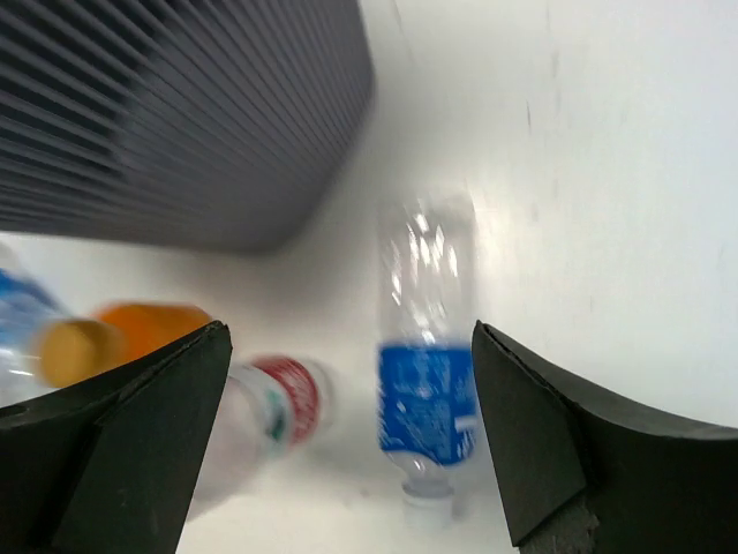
Q: which direction should the gripper slide sideways so it gets closer to the blue label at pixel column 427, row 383? Format: JSON
A: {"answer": "right"}
Q: In the camera view, which horizontal direction from the gripper is the bottle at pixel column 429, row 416 in? Format: JSON
A: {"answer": "right"}
Q: If the camera-carrying gripper advances 21 mm, do the fingertips travel past the point even with the blue label? Format: JSON
A: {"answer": false}
